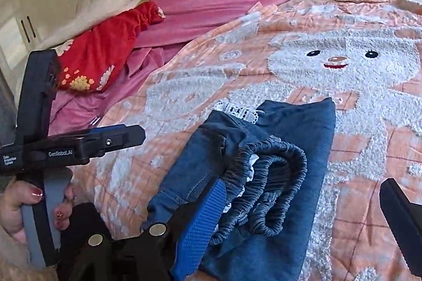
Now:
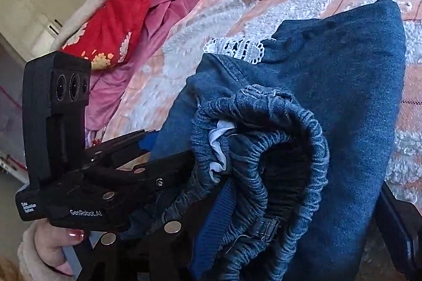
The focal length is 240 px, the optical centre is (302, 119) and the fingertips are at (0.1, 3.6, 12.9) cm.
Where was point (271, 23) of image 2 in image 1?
[251, 98]
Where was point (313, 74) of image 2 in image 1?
[287, 134]
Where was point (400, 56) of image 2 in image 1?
[332, 129]
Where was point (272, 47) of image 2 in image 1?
[262, 116]
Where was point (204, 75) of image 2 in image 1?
[218, 124]
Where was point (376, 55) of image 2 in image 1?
[321, 127]
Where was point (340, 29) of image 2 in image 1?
[304, 113]
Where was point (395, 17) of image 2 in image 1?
[332, 110]
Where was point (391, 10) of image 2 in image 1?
[331, 106]
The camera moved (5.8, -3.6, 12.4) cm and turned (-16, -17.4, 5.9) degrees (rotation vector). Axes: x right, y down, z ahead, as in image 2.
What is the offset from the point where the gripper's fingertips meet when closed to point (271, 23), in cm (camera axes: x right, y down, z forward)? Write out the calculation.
Match in image 1: (251, 98)
Lens distortion: small
Corrected for the turn = (251, 98) rotated by (16, 17.4, -5.9) degrees = (319, 30)
Shift in x = 319 - 271 = 48 px
Pixels from centre = 319 - 302 = 17 px
Depth = (focal length · move right - pixels from centre · move ahead) / shift = (240 · 5.8 - 17 · 12.4) / 48 = (1392 - 210.8) / 48 = 1181.2 / 48 = 24.6 cm
Right of the camera ≈ -3.4 cm
Down from the camera ≈ -10.5 cm
From the fingertips = (right, down, depth) - fingertips = (-3.4, -10.5, 24.6) - (0.1, 3.6, 12.9) = (-3.5, -14.1, 11.7) cm
Would closing now pinch that exact spot? no
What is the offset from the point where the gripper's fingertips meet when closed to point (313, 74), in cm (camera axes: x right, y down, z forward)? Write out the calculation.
Match in image 1: (287, 134)
Lens distortion: small
Corrected for the turn = (287, 134) rotated by (16, 17.4, -5.9) degrees = (360, 63)
Shift in x = 360 - 313 = 47 px
Pixels from centre = 360 - 302 = 58 px
Depth = (focal length · move right - pixels from centre · move ahead) / shift = (240 · 5.8 - 58 · 12.4) / 47 = (1392 - 719.2) / 47 = 672.8 / 47 = 14.3 cm
Right of the camera = (x - centre x) · depth / focal length = (313 - 302) · 14.3 / 240 = 0.7 cm
Down from the camera = (y - centre y) · depth / focal length = (74 - 119) · 14.3 / 240 = -2.7 cm
From the fingertips = (right, down, depth) - fingertips = (0.7, -2.7, 14.3) - (0.1, 3.6, 12.9) = (0.6, -6.3, 1.4) cm
Would closing now pinch that exact spot? no
